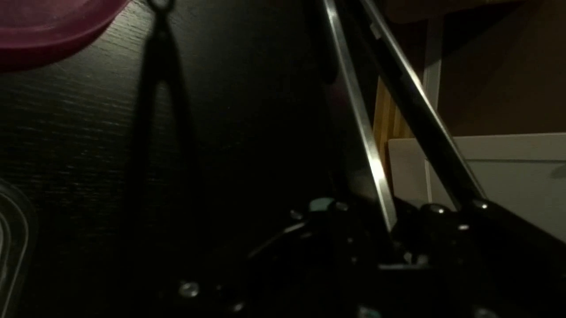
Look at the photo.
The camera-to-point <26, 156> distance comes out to 8.1 inches.
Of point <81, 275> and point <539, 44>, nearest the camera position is point <81, 275>.
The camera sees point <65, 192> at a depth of 8.7 inches.
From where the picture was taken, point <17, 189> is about 8.0 inches away.
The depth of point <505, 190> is 47.3 inches.
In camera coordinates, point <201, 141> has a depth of 11.3 inches.
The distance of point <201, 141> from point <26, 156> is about 4.8 inches.
